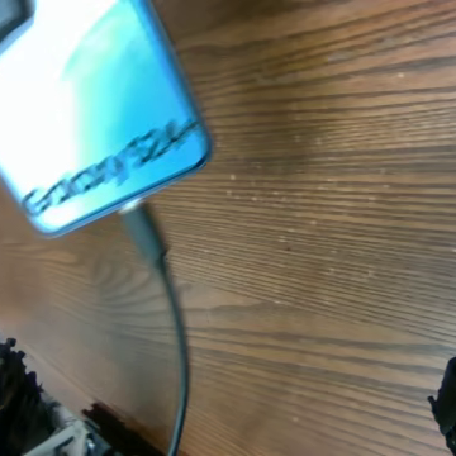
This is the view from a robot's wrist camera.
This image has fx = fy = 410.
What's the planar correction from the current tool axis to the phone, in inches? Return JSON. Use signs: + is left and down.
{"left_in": 2.2, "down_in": -1.9}
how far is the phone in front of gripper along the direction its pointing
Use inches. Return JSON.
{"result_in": 2.6}
